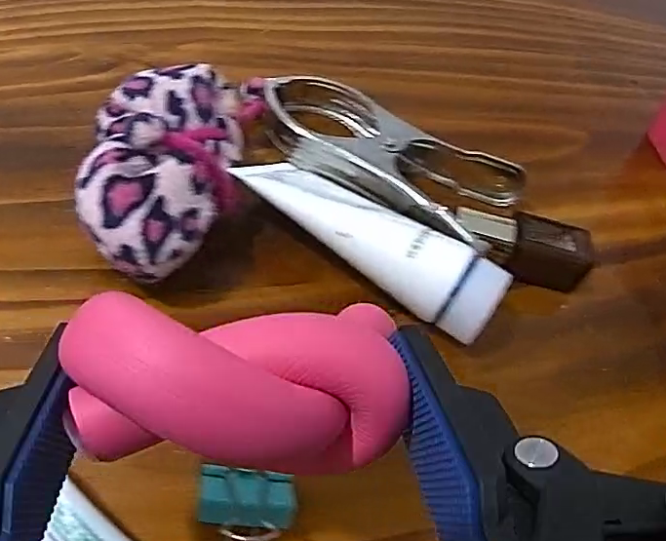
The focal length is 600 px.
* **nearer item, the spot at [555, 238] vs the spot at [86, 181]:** The spot at [86, 181]
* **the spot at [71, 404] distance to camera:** 9.3 centimetres
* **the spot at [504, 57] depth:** 32.9 centimetres
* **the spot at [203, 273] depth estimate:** 20.2 centimetres
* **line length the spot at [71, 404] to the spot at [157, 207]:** 8.9 centimetres
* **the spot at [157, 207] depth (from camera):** 17.1 centimetres
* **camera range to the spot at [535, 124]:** 29.4 centimetres
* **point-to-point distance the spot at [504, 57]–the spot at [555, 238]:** 15.8 centimetres
